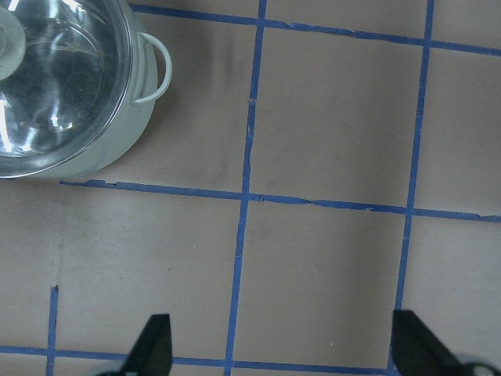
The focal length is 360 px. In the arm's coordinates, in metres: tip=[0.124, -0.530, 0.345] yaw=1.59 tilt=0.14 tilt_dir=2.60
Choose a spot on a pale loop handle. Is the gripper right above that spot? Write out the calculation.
Pale loop handle: at (146, 37)
Spot straight below the gripper: (245, 234)
Gap right in the image ≈ -0.101 m
Gap up in the image ≈ 0.216 m
Image right, in the arm's axes = (cos(yaw), sin(yaw)) = (cos(1.59), sin(1.59)) = (-0.019, 1.000)
Image up, in the arm's axes = (-sin(yaw), cos(yaw)) = (-1.000, -0.019)
Move = gap right · image right + gap up · image up = -0.101 · (-0.019, 1.000) + 0.216 · (-1.000, -0.019) = (-0.214, -0.105) m
Target = tip + move = (0.124, -0.530) + (-0.214, -0.105) = (-0.090, -0.635) m
Length of the move = √((-0.214)² + (-0.105)²) = 0.238 m
Lined up (within 0.02 m)? 0.238 ≥ 0.02, so no
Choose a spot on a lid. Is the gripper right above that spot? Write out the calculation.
Lid: at (65, 48)
Spot straight below the gripper: (245, 234)
Gap right in the image ≈ -0.195 m
Gap up in the image ≈ 0.217 m
Image right, in the arm's axes = (cos(yaw), sin(yaw)) = (cos(1.59), sin(1.59)) = (-0.019, 1.000)
Image up, in the arm's axes = (-sin(yaw), cos(yaw)) = (-1.000, -0.019)
Move = gap right · image right + gap up · image up = -0.195 · (-0.019, 1.000) + 0.217 · (-1.000, -0.019) = (-0.213, -0.199) m
Target = tip + move = (0.124, -0.530) + (-0.213, -0.199) = (-0.089, -0.729) m
Length of the move = √((-0.213)² + (-0.199)²) = 0.291 m
Lined up (within 0.02 m)? 0.291 ≥ 0.02, so no
